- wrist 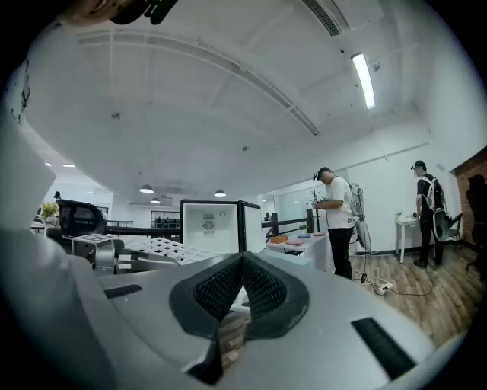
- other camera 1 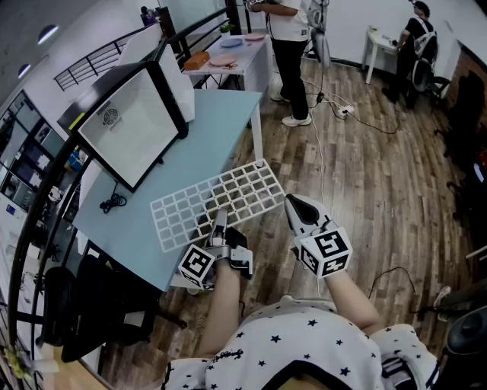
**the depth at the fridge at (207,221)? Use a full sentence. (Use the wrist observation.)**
The photo places the fridge at (207,221) at a depth of 91 centimeters.

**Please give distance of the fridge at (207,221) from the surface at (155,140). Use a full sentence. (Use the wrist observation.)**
The vector from the fridge at (207,221) to the surface at (155,140) has a length of 341 centimeters.

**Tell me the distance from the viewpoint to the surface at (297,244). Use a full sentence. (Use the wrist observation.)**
The camera sees the surface at (297,244) at a depth of 125 centimeters.

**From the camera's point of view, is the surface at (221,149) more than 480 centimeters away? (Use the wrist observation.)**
No.

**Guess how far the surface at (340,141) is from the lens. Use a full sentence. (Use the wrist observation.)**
Relative to the camera, the surface at (340,141) sits at a depth of 257 centimeters.

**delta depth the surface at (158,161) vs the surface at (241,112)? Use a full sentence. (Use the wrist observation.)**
How much farther the surface at (158,161) is than the surface at (241,112) from the camera: 97 centimeters.

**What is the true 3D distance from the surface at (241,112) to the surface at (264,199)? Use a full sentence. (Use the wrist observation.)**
From the surface at (241,112) to the surface at (264,199) it is 369 centimeters.

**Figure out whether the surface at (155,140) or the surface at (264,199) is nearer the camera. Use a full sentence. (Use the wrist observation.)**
From the camera's viewpoint, the closer of the surface at (264,199) and the surface at (155,140) is the surface at (155,140).

